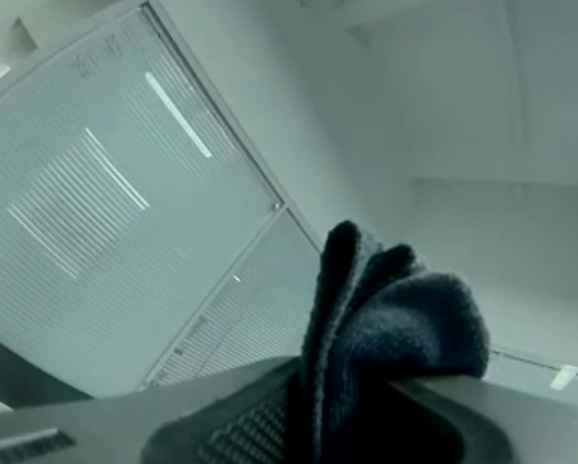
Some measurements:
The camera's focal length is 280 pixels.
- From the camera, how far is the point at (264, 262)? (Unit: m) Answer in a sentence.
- From where the picture was taken, the point at (264, 262) is about 1.60 metres away.
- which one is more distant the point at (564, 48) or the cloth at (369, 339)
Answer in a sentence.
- Of the point at (564, 48) and the cloth at (369, 339), the one with the larger depth is the point at (564, 48).
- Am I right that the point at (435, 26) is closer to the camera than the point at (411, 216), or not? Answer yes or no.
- Yes
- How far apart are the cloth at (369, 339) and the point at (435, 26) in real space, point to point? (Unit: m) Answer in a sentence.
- The distance of the cloth at (369, 339) from the point at (435, 26) is about 2.08 metres.
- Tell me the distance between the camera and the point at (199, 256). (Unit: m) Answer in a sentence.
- In camera coordinates, the point at (199, 256) has a depth of 1.37 metres.
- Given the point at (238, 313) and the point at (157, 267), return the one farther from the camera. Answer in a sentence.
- Of the point at (238, 313) and the point at (157, 267), the camera is farther from the point at (238, 313).
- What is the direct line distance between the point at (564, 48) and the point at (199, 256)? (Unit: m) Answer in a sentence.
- The vector from the point at (564, 48) to the point at (199, 256) has a length of 2.36 metres.
